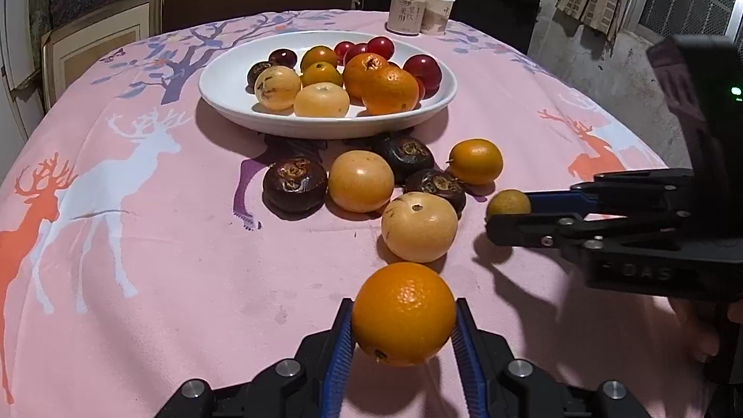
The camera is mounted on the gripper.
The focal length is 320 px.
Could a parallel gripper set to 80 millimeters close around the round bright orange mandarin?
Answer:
yep
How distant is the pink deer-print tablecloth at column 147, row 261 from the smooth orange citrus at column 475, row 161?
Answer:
approx 222 millimeters
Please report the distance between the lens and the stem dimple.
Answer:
It's roughly 171 millimeters from the lens.
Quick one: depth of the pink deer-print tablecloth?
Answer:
It's about 134 millimeters away.
